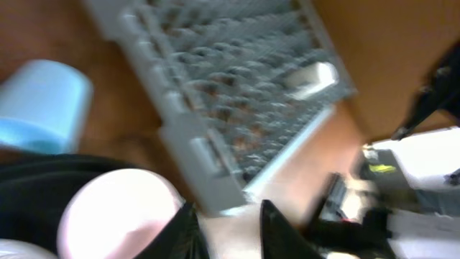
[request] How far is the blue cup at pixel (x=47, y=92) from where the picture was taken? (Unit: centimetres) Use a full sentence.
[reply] From the look of it, the blue cup at pixel (x=47, y=92) is 23.9 cm from the camera.
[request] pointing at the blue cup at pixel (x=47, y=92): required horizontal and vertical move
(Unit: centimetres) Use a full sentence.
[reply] Depth aside, aligning with the blue cup at pixel (x=47, y=92) needs a move of 18.9 cm to the left and 0.2 cm up.
